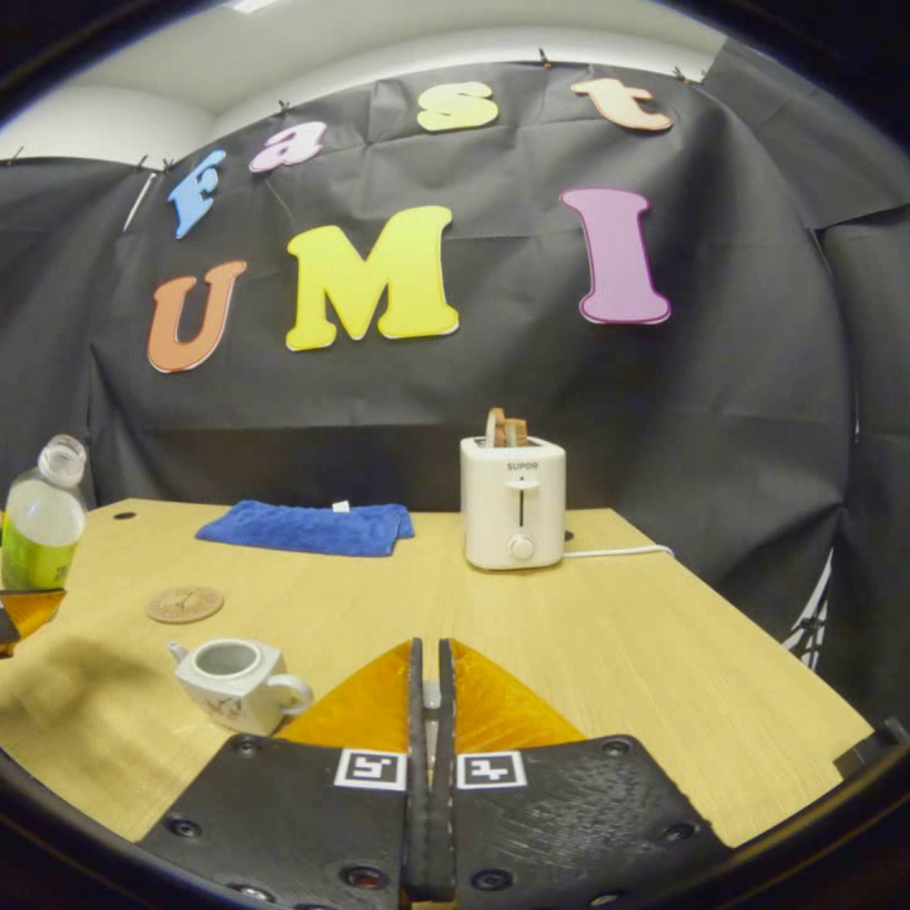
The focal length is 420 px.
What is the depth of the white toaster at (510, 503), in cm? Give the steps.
Actual size: about 12.8 cm
Edges: (461, 503), (564, 503)
Size in the image = 564 - 461 = 103 px
Distance = focal length * actual size / size in the image = 420 * 12.8 / 103 = 52.2 cm
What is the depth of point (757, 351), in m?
0.544
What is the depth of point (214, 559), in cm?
53.9
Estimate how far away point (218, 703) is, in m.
0.186
